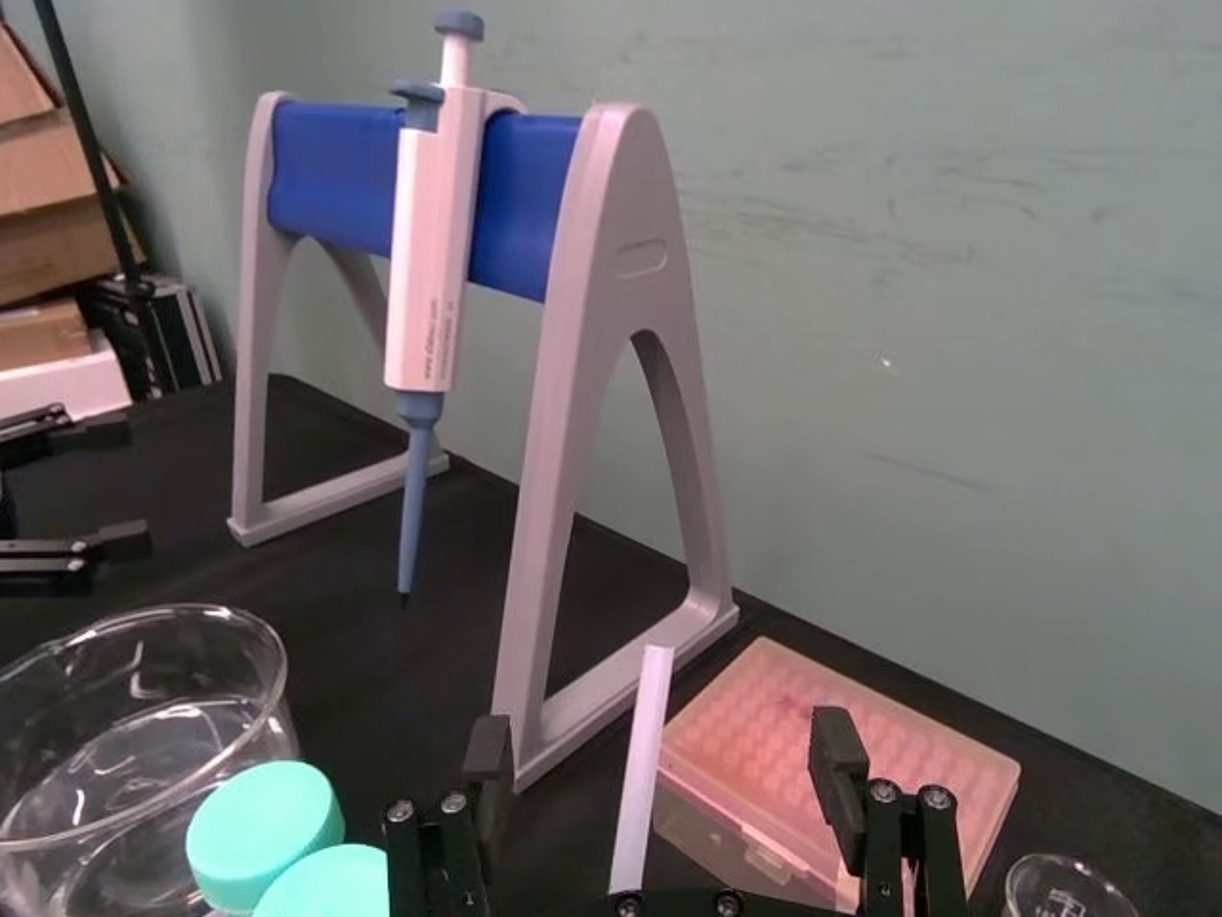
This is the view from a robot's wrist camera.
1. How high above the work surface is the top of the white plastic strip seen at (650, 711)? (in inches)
6.6 inches
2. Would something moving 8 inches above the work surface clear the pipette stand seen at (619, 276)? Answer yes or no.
no
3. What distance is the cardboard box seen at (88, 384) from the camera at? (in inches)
57.1 inches
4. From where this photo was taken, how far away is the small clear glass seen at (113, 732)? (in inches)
10.1 inches
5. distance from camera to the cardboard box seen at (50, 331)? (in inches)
56.2 inches
